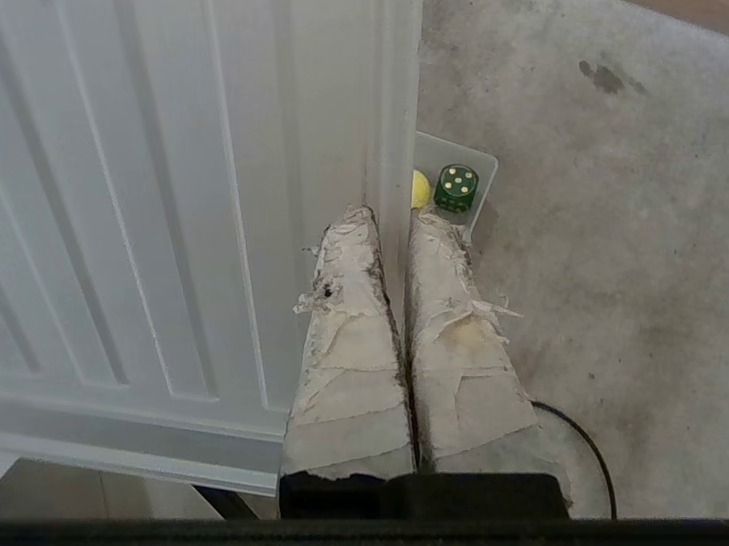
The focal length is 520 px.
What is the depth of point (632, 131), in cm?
74.2
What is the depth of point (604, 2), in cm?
82.2
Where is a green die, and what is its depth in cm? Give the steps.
Pixel: (457, 180)
Edges: (437, 183), (475, 193)
Size in the image = √((475 - 437)² + (193 - 183)²) = 39 px
Actual size ≈ 5.0 cm
Distance = focal length · actual size / size in the image = 520 · 5.0 / 39 = 66.7 cm
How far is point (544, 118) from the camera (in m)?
0.759
